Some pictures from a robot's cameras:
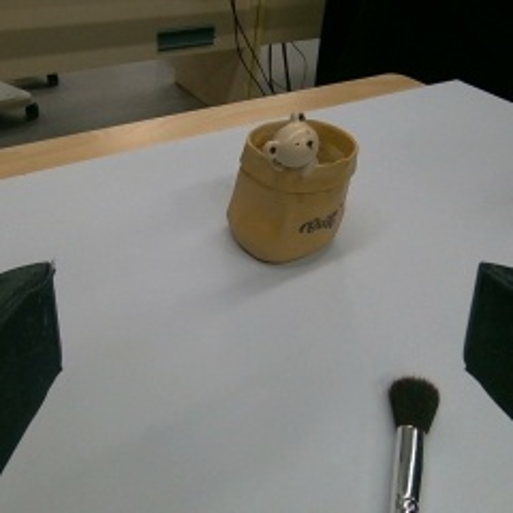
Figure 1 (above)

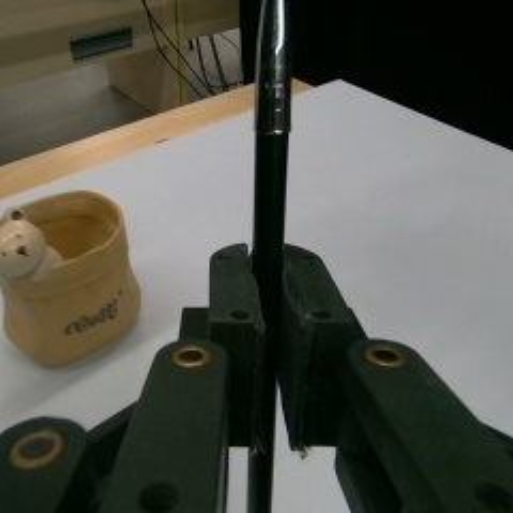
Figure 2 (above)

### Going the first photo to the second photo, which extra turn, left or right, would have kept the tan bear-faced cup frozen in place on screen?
left

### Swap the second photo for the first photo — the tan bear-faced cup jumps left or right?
right

